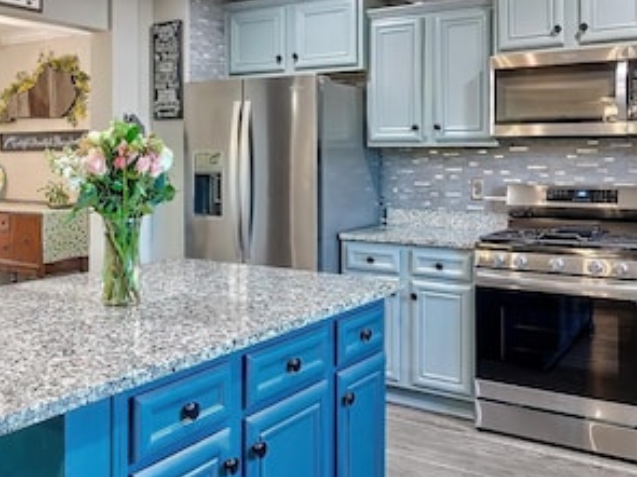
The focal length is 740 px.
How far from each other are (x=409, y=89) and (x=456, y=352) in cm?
146

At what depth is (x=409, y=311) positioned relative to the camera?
4.01 metres

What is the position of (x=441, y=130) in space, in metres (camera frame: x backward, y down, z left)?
(-4.14, -0.60, -0.67)

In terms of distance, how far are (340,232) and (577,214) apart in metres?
1.25

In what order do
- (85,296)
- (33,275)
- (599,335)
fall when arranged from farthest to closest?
(33,275) → (599,335) → (85,296)

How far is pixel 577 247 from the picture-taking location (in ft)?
11.4

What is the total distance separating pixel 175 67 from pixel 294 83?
88 centimetres

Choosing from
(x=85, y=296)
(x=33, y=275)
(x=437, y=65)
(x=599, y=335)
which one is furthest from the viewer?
(x=33, y=275)

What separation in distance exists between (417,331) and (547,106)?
132 cm

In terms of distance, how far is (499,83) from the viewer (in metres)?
3.88

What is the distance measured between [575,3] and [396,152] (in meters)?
1.37

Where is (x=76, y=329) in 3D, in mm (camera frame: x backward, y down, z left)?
(-1790, 220, 592)

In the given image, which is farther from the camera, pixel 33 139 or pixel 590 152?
pixel 33 139

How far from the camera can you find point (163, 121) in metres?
4.52

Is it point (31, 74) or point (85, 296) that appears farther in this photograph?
point (31, 74)

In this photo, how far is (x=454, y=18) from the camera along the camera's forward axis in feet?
13.2

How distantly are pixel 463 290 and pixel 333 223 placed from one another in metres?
0.79

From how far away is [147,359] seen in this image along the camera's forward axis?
5.00ft

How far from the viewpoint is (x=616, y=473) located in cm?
332

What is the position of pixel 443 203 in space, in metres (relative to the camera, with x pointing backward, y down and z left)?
(-4.47, -0.21, -0.73)

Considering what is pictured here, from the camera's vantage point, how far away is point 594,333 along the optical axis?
3.45 m

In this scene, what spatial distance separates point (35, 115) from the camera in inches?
255

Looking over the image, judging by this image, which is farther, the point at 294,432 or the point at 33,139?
the point at 33,139
